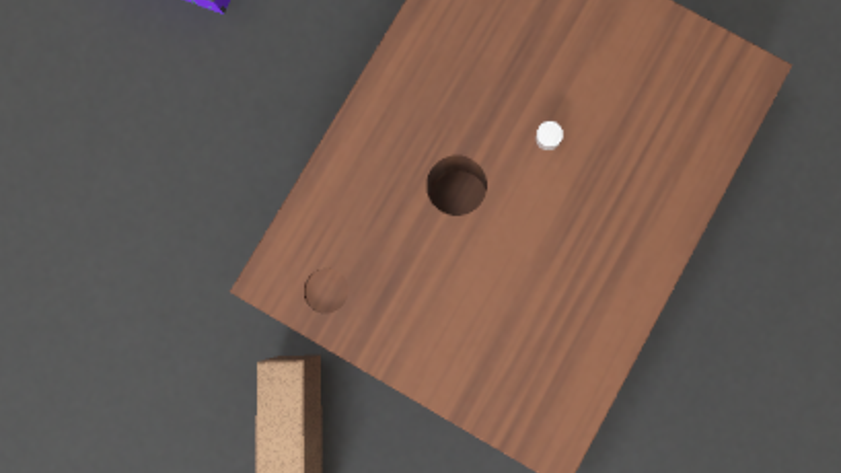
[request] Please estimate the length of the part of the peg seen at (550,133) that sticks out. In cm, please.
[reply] 0.9 cm.
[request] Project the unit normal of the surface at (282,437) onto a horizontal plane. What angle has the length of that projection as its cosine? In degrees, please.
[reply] 90 degrees.
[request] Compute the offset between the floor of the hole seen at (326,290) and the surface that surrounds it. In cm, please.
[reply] 0.3 cm.
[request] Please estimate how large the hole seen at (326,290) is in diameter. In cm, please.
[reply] 1.7 cm.
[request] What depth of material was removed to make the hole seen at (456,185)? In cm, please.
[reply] 4.2 cm.
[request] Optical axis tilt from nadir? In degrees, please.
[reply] 6 degrees.
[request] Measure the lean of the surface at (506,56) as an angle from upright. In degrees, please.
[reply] 90 degrees.
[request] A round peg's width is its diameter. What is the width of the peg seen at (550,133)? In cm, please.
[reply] 1.0 cm.
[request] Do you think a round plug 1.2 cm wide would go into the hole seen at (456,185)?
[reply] Yes.
